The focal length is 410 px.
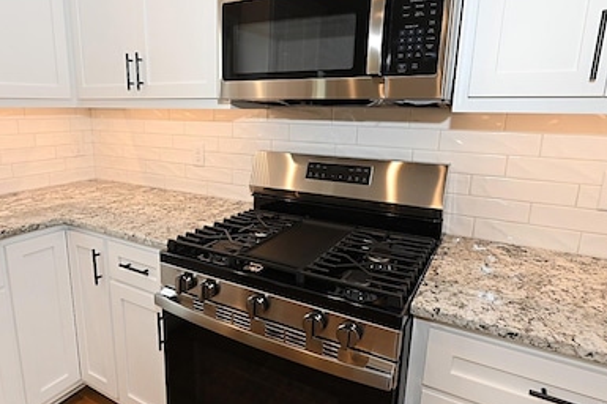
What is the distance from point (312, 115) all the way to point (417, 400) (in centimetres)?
110

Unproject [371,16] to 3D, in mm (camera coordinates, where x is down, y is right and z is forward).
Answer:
(-522, 180, 1181)

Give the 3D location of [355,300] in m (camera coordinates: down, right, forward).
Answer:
(0.24, 0.12, 1.06)

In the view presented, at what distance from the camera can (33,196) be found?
196 centimetres

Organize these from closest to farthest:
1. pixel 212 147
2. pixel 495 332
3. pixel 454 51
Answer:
pixel 495 332, pixel 454 51, pixel 212 147

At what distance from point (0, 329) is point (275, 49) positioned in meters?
1.52

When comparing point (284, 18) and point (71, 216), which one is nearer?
point (284, 18)

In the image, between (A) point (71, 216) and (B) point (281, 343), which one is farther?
(A) point (71, 216)

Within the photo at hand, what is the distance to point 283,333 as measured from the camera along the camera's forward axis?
1169mm

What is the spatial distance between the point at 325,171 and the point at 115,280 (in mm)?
974

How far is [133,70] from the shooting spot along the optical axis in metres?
1.73

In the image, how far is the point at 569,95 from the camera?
3.75ft

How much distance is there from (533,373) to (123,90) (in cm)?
179

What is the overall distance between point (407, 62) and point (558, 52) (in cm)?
36

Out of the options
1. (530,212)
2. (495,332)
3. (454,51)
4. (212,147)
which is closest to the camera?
(495,332)

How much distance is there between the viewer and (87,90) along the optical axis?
1883mm

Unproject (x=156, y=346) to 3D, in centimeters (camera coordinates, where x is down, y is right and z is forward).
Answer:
(58, -60, 160)

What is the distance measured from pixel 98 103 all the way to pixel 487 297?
1809mm

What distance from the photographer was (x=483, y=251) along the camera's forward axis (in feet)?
4.82

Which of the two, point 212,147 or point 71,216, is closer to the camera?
point 71,216

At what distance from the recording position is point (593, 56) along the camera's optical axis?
1104 millimetres

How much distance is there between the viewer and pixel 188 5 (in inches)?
60.2

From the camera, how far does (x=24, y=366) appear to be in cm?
163
